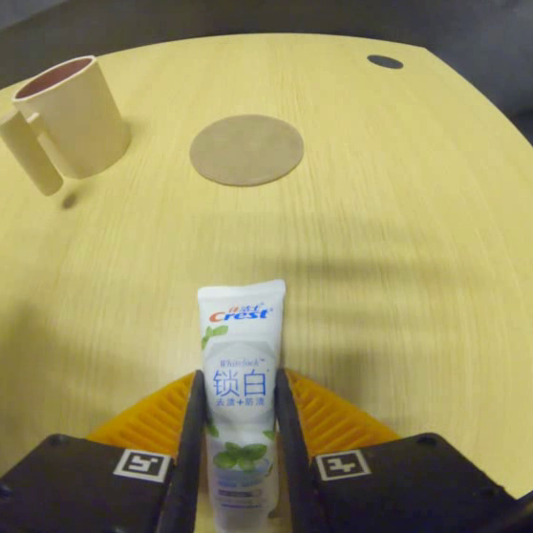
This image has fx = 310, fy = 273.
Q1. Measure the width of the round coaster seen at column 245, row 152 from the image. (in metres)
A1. My estimate is 0.091 metres.

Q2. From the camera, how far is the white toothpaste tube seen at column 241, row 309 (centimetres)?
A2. Maybe 15.4 centimetres.

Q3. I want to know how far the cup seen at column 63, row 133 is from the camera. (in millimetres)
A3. 191 millimetres, roughly.

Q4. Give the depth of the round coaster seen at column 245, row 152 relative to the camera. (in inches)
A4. About 9.2 inches.

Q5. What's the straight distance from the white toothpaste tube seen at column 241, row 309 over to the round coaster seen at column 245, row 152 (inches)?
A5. Roughly 5.7 inches in a straight line.

